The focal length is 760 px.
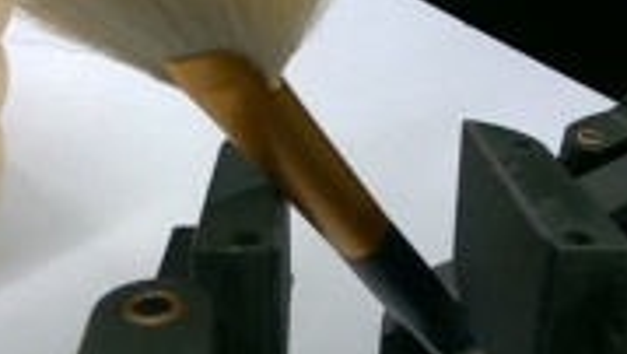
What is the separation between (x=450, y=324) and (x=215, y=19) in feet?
0.185

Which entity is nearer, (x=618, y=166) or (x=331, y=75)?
(x=618, y=166)

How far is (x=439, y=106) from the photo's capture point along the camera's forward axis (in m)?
0.421

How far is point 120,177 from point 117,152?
16mm

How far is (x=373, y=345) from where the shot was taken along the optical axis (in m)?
0.278

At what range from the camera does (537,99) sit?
461 mm

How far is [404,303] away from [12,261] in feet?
0.641

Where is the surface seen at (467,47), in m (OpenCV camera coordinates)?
(0.101, -0.085, 0.491)

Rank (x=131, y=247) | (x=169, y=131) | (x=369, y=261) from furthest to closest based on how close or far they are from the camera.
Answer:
(x=169, y=131)
(x=131, y=247)
(x=369, y=261)

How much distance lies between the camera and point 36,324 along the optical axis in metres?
0.245

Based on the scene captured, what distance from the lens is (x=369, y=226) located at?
0.313 ft

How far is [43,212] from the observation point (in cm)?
28.4

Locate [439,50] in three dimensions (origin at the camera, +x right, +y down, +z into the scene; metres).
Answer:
(0.080, -0.080, 0.477)

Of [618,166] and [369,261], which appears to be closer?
[369,261]

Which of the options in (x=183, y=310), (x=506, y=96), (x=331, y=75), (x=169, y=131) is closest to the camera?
(x=183, y=310)

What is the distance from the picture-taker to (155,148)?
1.081 ft

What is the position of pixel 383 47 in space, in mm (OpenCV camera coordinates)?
(43, -79, 459)

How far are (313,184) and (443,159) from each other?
29.8cm

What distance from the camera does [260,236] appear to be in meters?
0.081

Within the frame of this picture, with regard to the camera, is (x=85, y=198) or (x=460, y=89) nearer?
(x=85, y=198)

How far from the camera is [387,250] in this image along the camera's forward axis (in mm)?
99

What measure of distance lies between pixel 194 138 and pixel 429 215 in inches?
4.38

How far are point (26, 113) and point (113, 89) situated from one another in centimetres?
4.5
